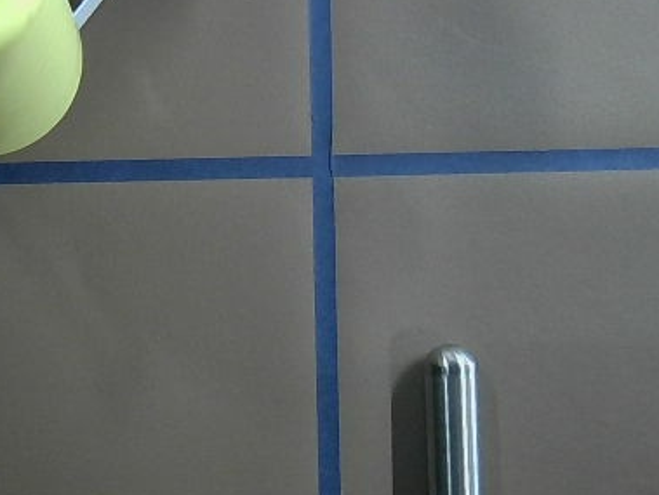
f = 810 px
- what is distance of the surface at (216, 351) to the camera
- 35.8cm.
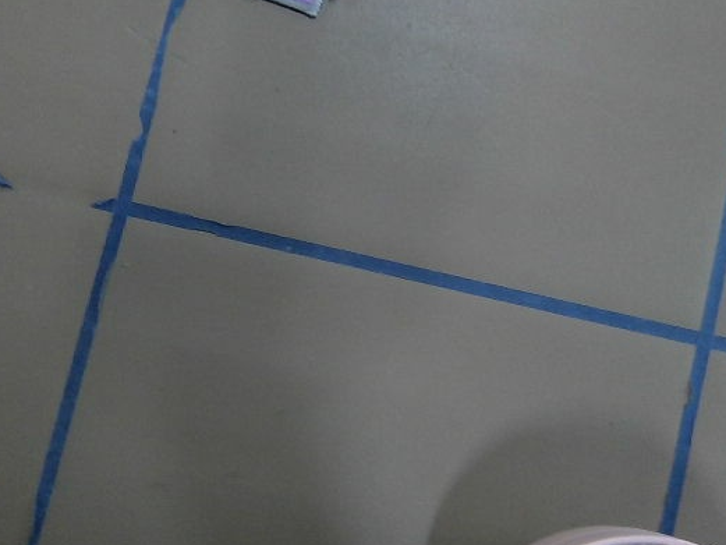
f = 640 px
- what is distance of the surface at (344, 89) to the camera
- 43.6cm.
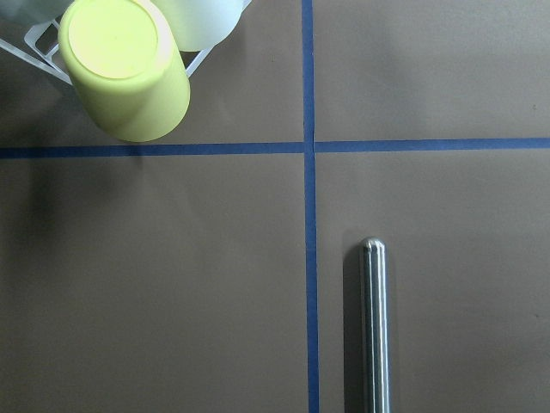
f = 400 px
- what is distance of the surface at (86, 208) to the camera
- 35.8cm.
